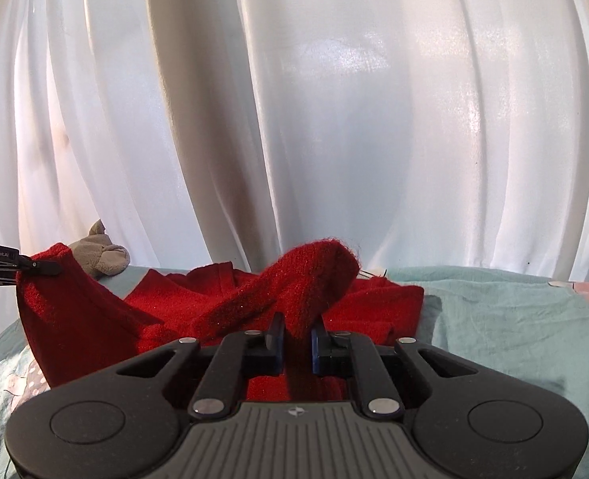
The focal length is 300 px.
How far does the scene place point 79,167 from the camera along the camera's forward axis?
600mm

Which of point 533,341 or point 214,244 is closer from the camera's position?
point 533,341

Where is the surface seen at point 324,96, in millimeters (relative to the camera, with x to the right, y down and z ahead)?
(37, -182, 347)

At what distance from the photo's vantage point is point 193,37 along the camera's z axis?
35.3 cm

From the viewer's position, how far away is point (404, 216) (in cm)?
39.4

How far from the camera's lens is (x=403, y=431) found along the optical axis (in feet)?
0.15

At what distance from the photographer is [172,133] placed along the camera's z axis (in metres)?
0.43

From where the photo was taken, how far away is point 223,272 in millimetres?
468

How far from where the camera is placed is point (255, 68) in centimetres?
34.9

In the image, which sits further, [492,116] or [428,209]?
[428,209]

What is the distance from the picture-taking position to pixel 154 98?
42.6cm

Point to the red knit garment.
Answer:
(213, 298)

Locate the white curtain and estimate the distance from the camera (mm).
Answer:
(332, 119), 360 mm

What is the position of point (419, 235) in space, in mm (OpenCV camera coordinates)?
(178, -6, 400)

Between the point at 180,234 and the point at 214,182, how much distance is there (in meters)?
0.15

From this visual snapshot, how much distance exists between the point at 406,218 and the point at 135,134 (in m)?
0.49

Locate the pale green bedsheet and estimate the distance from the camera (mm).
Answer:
(512, 318), 259 mm

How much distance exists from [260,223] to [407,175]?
0.778 feet

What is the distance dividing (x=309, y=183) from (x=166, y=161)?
0.861ft

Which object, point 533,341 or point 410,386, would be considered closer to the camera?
point 410,386
